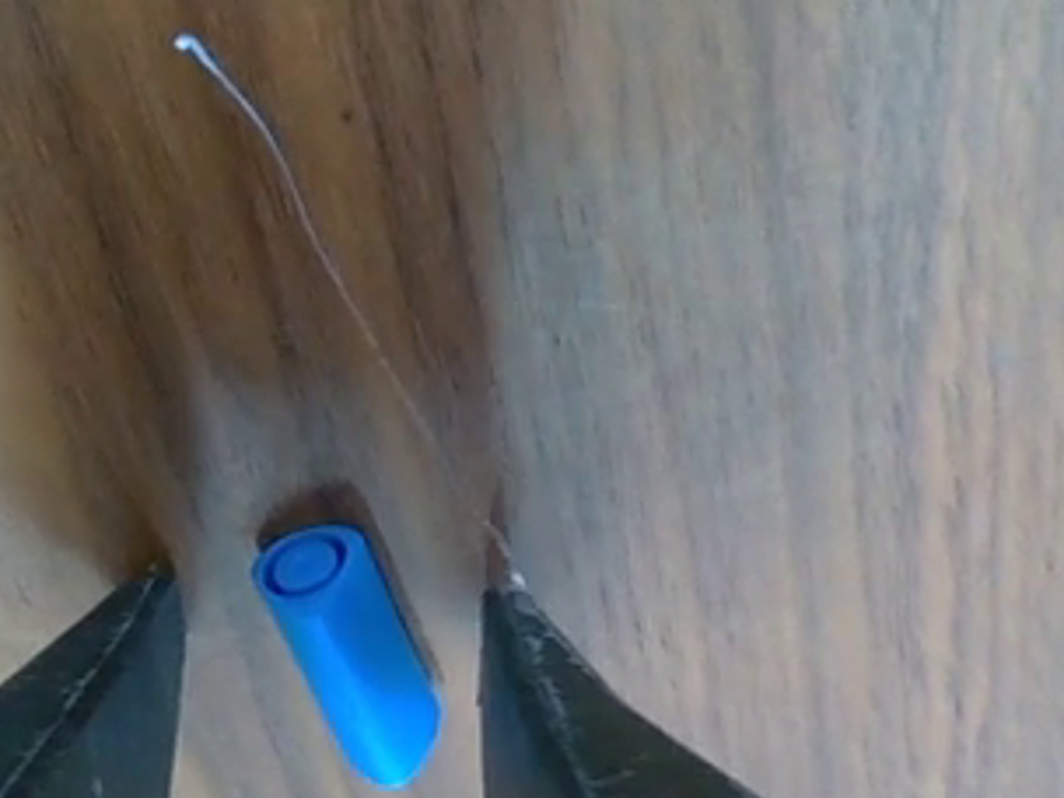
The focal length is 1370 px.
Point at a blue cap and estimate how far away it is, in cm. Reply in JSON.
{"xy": [348, 652], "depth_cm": 14.3}
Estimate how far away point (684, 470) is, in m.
0.145
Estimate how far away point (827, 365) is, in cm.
13.8
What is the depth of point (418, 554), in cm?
14.9
